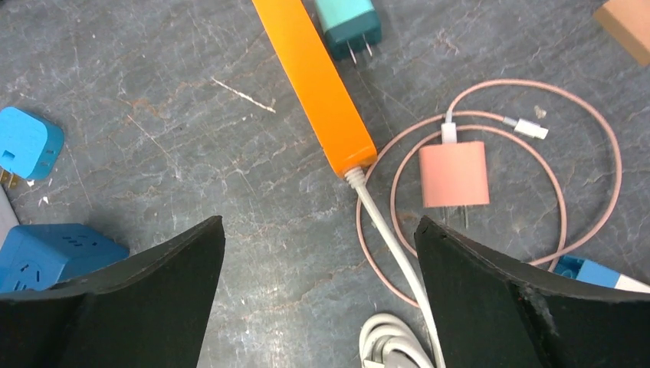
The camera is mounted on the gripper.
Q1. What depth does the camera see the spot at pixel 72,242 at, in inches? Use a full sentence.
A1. The spot at pixel 72,242 has a depth from the camera of 10.2 inches.

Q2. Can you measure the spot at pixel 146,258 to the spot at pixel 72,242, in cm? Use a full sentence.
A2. Between the spot at pixel 146,258 and the spot at pixel 72,242, the distance is 22.1 centimeters.

